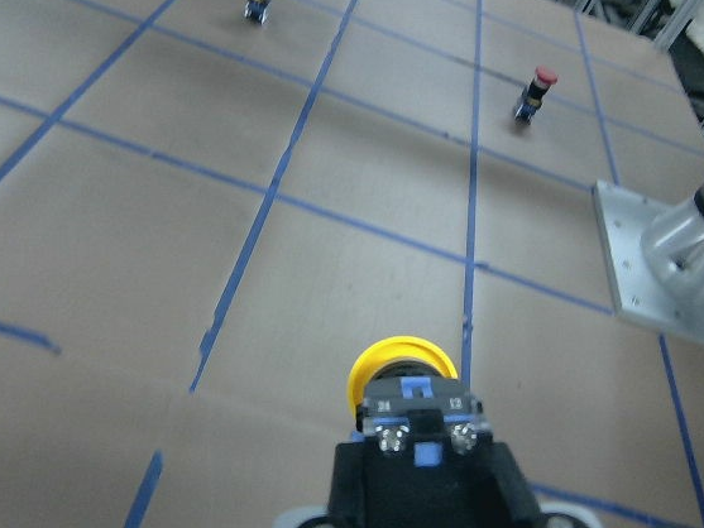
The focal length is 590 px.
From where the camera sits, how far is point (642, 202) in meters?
0.860

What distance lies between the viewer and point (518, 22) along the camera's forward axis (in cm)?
122.4

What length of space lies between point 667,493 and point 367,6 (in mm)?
888

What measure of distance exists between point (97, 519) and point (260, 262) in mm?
269

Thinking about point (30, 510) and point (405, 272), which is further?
point (405, 272)

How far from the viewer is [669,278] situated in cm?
73.0

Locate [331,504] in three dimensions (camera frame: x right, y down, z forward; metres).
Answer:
(-0.004, 0.052, 0.126)

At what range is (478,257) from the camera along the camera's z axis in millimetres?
689

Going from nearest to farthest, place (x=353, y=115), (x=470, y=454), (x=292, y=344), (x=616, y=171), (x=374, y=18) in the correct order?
(x=470, y=454) < (x=292, y=344) < (x=353, y=115) < (x=616, y=171) < (x=374, y=18)

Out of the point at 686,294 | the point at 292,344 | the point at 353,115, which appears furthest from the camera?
the point at 353,115

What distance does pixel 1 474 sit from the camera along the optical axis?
0.401 metres

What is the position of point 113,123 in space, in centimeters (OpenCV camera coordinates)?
(-26.4, -15.6, 66.1)

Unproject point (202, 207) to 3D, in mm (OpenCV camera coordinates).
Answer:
(-154, -58, 615)

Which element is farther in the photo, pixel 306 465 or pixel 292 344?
pixel 292 344

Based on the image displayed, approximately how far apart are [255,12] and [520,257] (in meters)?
0.537

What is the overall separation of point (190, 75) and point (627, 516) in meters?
0.697

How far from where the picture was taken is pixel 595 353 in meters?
0.638

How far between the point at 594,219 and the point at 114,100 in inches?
25.25

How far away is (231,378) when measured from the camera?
495 mm

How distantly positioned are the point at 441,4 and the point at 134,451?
1031mm

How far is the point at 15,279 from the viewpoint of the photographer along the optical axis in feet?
1.641

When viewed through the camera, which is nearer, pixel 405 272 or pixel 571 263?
pixel 405 272

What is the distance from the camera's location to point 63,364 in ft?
1.520
